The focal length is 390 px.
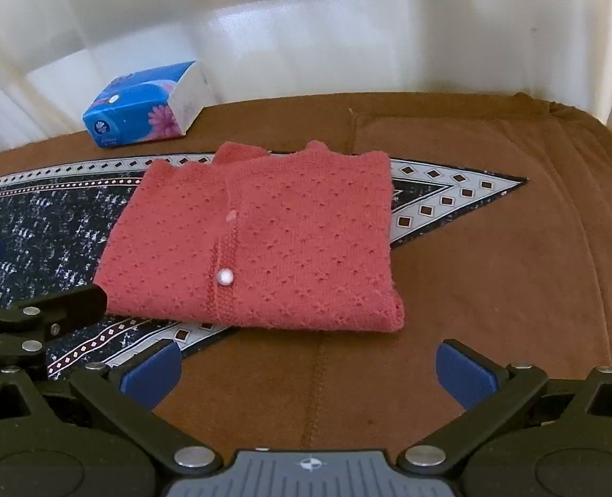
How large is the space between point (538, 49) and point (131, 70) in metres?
0.45

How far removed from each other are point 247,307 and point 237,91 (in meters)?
0.28

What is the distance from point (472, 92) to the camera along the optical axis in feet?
1.23

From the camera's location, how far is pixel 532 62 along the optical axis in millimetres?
330

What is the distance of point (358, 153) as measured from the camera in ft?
1.08

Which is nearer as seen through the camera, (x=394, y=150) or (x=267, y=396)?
(x=267, y=396)

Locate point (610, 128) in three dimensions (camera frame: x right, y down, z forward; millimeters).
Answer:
(348, -140, 334)

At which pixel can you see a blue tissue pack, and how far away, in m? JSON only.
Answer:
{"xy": [143, 110], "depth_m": 0.375}

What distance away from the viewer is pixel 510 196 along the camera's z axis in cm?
27.7

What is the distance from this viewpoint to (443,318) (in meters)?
0.23

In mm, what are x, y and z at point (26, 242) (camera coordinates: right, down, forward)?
(-297, -8, 341)

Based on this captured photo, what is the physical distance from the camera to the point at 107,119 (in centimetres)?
38.6

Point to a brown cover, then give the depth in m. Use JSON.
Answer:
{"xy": [536, 249], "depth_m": 0.246}

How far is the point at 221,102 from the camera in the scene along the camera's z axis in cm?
43.1

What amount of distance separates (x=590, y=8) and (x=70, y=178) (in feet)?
1.94

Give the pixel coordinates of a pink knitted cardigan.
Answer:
(263, 242)

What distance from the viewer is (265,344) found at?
0.786 feet

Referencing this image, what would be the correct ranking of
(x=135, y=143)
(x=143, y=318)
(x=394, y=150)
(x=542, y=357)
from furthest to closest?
(x=135, y=143)
(x=394, y=150)
(x=143, y=318)
(x=542, y=357)

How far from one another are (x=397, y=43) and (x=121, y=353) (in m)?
0.37

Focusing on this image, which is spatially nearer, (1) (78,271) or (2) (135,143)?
(1) (78,271)
